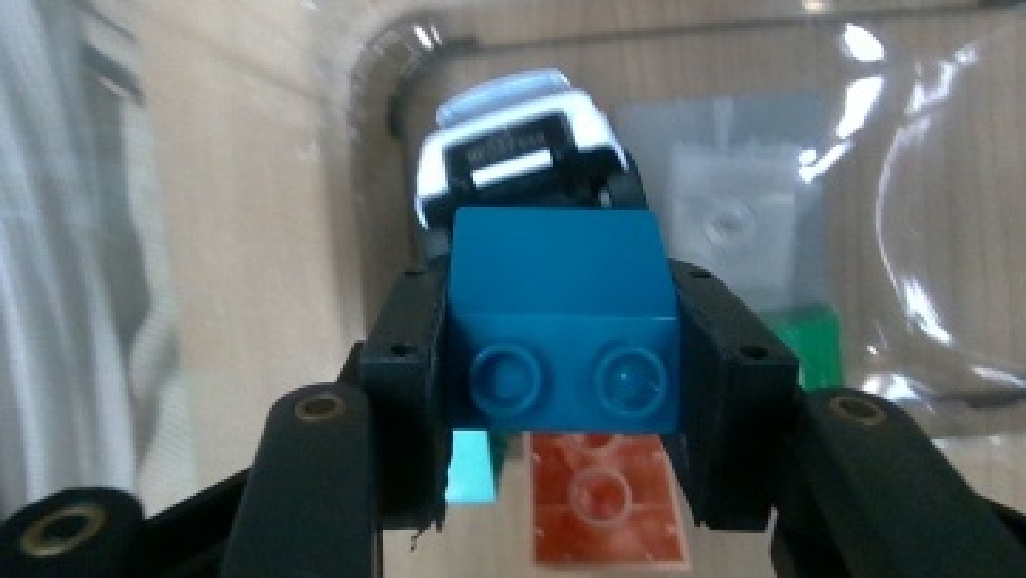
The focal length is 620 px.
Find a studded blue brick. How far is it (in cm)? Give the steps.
Position in the image: (562, 301)
Opposite edges: (450, 317), (676, 322)
Size in pixels = sqrt((676 - 450)^2 + (322 - 317)^2) = 226 px
Actual size ≈ 3.2 cm
Depth = focal length * actual size / size in pixels = 620 * 3.2 / 226 = 8.8 cm
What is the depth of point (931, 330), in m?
0.160
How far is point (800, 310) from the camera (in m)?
0.160
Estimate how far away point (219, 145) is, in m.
0.169
